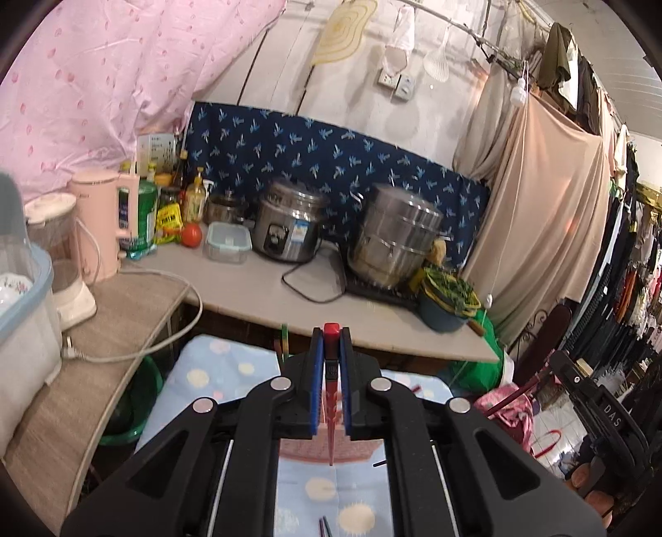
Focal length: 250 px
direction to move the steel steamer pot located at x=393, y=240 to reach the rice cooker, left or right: left
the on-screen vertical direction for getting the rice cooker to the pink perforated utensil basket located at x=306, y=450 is down
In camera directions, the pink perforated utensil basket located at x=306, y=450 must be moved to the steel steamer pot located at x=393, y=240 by 23.1 centimetres right, 37.3 centimetres up and 44.6 centimetres forward.
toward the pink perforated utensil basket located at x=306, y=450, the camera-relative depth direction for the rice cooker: closer
